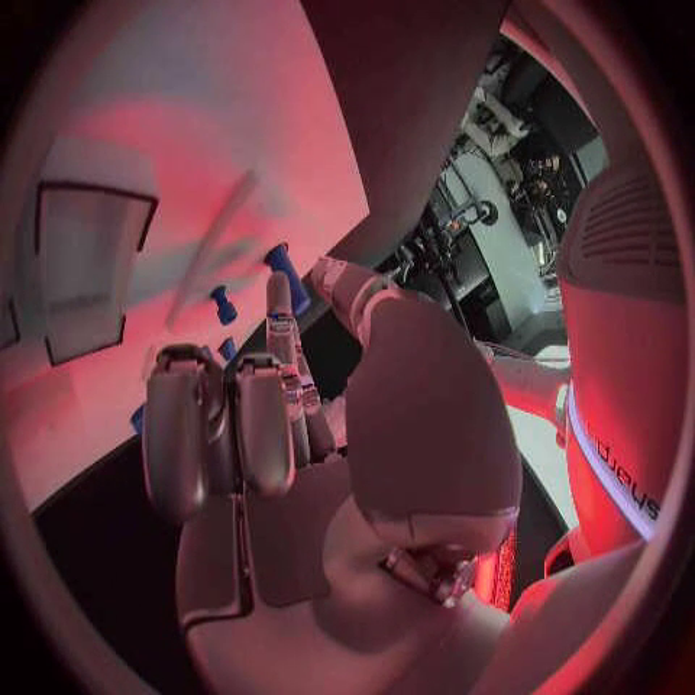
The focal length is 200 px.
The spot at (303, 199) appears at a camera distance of 0.118 m.
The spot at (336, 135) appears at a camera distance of 0.087 m.
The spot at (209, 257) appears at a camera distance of 0.092 m.
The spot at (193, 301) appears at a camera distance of 0.110 m.
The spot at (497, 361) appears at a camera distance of 0.379 m.
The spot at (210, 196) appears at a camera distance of 0.066 m.
